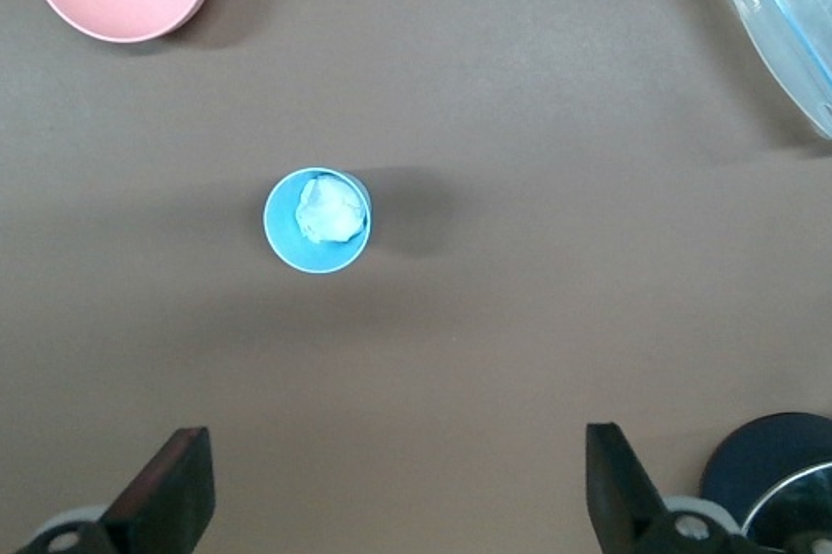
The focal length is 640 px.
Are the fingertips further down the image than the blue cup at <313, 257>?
Yes.
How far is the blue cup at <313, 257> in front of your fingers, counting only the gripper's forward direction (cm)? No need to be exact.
33 centimeters.
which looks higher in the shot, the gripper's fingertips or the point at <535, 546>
The gripper's fingertips.
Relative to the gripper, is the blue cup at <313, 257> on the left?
Yes.
